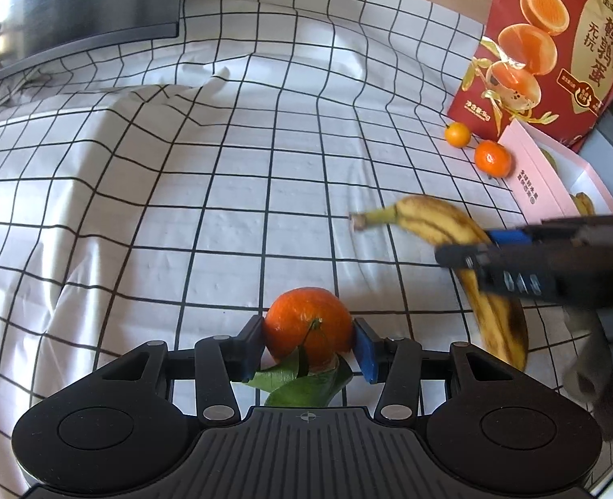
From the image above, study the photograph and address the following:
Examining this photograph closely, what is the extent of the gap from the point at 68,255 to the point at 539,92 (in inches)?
21.32

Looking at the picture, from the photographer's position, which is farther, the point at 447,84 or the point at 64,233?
the point at 447,84

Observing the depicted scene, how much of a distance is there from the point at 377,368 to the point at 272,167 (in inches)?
7.79

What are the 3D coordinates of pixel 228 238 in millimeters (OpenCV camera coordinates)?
(-53, -8, 202)

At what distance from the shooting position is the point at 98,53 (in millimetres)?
267

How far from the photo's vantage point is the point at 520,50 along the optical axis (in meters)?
0.252

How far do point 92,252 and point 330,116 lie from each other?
0.904ft

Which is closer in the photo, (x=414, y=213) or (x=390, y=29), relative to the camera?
(x=414, y=213)

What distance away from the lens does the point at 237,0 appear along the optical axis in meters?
0.267

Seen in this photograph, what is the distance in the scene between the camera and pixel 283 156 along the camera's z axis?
0.262 meters

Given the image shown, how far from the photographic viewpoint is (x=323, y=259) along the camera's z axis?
0.669ft

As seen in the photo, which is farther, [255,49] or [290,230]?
[255,49]

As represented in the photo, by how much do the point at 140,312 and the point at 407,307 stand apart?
0.170m

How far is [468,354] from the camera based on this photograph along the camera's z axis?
8.4 centimetres

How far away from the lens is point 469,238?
0.607 feet

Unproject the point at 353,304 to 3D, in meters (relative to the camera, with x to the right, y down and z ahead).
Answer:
(0.030, 0.035, 0.186)

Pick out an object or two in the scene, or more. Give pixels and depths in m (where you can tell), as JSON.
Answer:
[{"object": "banana", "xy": [434, 220], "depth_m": 0.199}, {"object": "dark monitor", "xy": [84, 17]}, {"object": "pink box", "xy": [548, 184], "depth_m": 0.240}, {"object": "mandarin", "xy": [492, 159], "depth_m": 0.284}, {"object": "black grid", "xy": [225, 187], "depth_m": 0.229}, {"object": "leafy orange", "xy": [308, 330], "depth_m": 0.125}]

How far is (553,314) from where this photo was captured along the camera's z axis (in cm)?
20.7
